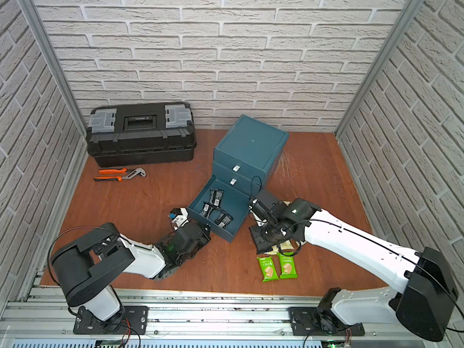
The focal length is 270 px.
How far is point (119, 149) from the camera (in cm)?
100.6
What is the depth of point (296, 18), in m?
0.875
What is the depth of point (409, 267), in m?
0.432
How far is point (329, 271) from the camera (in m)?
0.851
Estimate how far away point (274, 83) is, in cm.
108.2
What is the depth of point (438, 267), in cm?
42.5
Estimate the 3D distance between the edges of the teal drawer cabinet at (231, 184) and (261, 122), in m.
0.245
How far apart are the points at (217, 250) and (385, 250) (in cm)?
52.1
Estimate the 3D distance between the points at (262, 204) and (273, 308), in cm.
37.5
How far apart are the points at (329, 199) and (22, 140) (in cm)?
108.8
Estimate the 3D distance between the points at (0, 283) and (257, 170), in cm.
80.9
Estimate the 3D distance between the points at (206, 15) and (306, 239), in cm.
73.9
